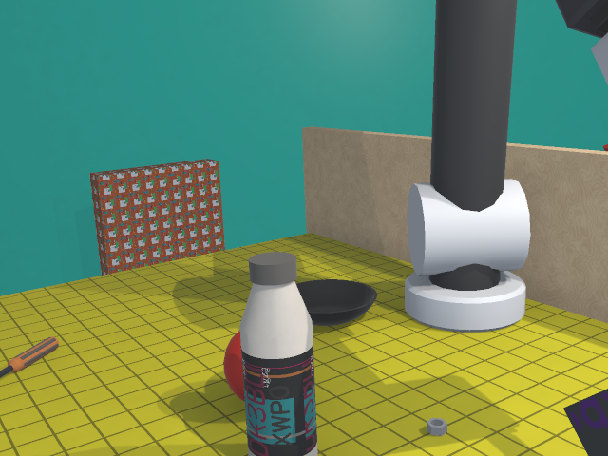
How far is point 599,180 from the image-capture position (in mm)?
648

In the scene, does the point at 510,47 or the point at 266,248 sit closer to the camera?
the point at 510,47

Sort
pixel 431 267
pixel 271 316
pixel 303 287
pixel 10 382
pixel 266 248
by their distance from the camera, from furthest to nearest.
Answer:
pixel 266 248
pixel 303 287
pixel 431 267
pixel 10 382
pixel 271 316

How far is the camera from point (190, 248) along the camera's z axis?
2.899 meters

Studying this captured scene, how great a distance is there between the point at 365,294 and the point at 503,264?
0.148 metres

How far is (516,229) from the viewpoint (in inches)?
25.52

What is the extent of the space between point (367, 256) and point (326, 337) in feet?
0.954

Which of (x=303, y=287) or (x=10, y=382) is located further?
(x=303, y=287)

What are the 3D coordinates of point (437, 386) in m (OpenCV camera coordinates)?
(0.109, 0.129, 0.552)

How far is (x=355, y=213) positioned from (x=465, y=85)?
38.6cm

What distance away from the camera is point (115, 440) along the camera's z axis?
0.492m

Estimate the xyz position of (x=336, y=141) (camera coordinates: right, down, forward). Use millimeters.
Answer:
(48, -127, 983)

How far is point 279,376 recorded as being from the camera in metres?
0.417

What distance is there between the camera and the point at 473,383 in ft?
1.820

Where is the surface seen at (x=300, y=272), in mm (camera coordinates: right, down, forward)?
(-4, 57, 875)

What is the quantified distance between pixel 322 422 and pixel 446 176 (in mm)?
272

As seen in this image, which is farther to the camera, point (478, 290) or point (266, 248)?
point (266, 248)

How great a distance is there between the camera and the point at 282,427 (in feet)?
1.394

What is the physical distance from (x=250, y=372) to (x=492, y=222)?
0.324m

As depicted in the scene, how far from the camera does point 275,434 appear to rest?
1.398 ft

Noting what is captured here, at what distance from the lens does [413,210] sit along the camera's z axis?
2.287 feet

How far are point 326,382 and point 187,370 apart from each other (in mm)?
127

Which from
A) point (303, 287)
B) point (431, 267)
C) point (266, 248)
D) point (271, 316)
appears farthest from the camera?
point (266, 248)
